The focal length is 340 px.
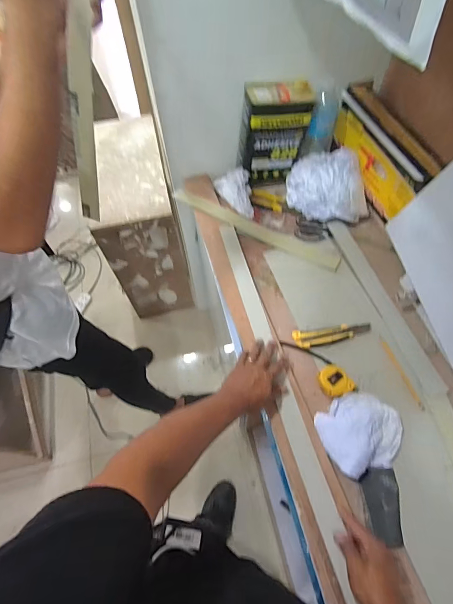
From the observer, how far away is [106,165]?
4.217 feet

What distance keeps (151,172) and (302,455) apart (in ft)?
3.59

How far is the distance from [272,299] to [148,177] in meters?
0.75

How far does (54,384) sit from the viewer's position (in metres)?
1.51

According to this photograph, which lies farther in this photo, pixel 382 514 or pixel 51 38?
pixel 382 514

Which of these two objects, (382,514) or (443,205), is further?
(443,205)

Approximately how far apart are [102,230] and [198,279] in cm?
43.0

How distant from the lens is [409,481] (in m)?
0.66

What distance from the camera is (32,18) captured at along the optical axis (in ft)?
1.24

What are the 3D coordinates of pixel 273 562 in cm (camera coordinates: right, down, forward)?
(17.3, 95.1, 123.4)

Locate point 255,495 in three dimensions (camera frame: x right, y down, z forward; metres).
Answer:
(0.114, 0.761, 1.329)

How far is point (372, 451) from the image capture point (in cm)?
63.4

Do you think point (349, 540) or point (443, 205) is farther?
point (443, 205)

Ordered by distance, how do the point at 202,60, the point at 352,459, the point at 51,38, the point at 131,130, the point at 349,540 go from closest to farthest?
the point at 51,38
the point at 349,540
the point at 352,459
the point at 202,60
the point at 131,130

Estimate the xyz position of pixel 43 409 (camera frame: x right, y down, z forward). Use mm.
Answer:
(-810, 477, 1500)

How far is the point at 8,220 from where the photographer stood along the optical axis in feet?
1.34

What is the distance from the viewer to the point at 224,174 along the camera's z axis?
3.189 feet

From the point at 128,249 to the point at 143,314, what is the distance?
0.45m

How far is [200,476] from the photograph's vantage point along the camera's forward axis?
134.0 centimetres

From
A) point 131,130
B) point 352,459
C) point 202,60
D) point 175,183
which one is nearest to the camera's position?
point 352,459

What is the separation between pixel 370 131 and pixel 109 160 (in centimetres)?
93.4

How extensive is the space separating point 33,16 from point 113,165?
959 mm

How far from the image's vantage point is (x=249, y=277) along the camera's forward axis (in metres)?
0.84
